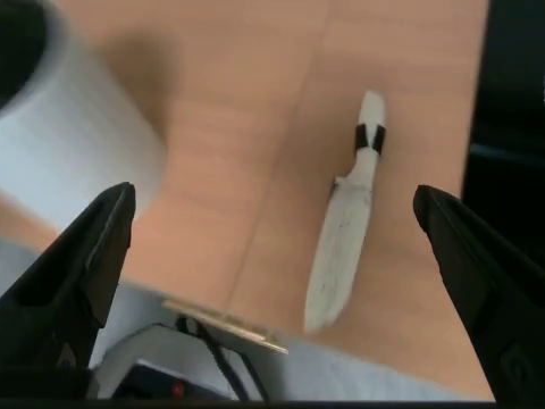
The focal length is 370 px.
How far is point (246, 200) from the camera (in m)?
0.41
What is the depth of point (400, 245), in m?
0.36
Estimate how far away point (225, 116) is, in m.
0.46
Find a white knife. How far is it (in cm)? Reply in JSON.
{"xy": [351, 194], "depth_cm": 37.6}
